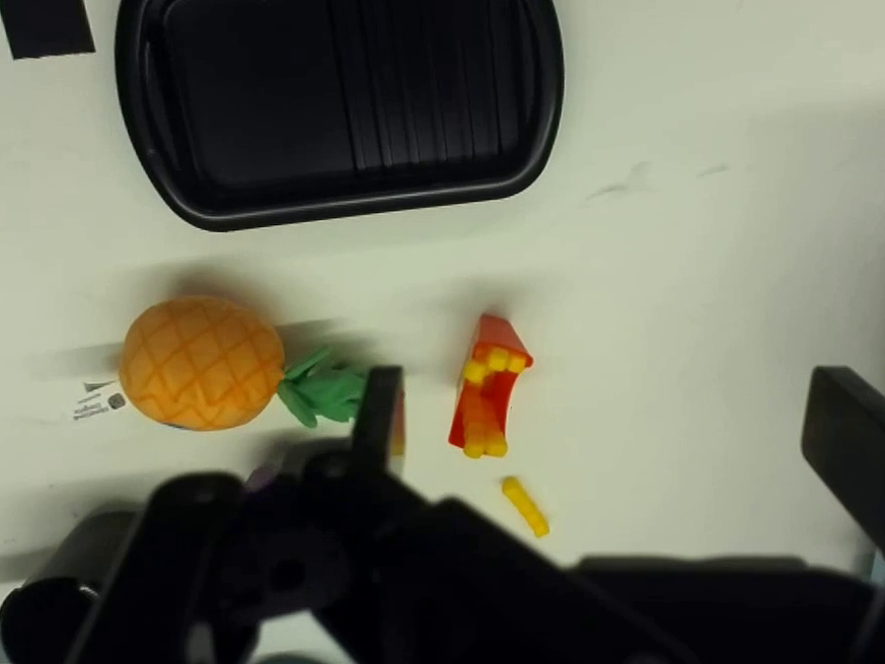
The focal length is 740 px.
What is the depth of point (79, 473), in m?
0.55
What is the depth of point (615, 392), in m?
0.53
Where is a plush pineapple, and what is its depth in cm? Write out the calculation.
Position in the image: (202, 366)
Endpoints: (124, 346), (281, 379)
Size in pixels = sqrt((281 - 124)**2 + (379 - 346)**2) = 160 px
Physical size ~ 9.5 cm
Distance = focal length * physical size / size in pixels = 740 * 9.5 / 160 = 43.9 cm
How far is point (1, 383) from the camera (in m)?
0.52
